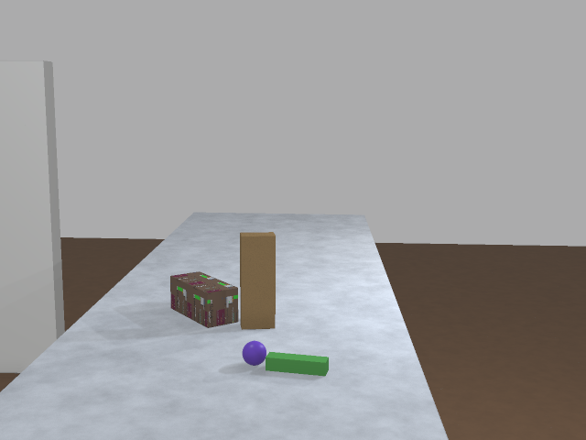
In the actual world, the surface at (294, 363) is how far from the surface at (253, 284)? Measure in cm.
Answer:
24.0 centimeters
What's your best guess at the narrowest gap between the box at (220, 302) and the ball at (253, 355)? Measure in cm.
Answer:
19.0 centimeters
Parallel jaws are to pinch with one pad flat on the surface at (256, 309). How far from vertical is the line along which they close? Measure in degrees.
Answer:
90°
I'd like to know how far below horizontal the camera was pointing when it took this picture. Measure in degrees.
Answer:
10°
